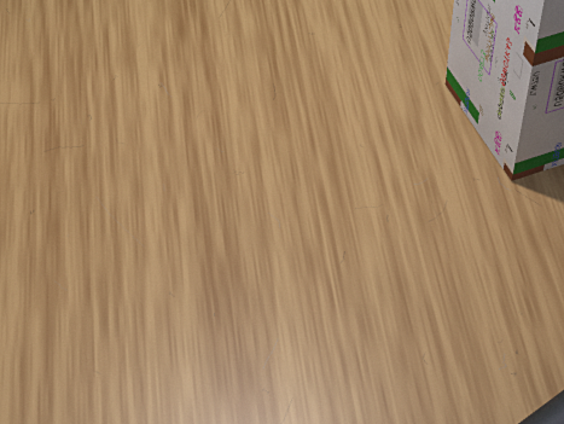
Operator: How far from the camera would you say the spot at pixel (190, 232) is? I need it in mm.
Robot: 543 mm
Operator: How far from the camera would you say the spot at pixel (17, 388) is? I need it in mm.
Robot: 494 mm
Operator: How far from the camera would you say the spot at pixel (432, 62) is? I need it in mm.
Robot: 609 mm
Operator: How far from the camera would you say the spot at pixel (465, 74) is? I need it in mm.
Robot: 568 mm
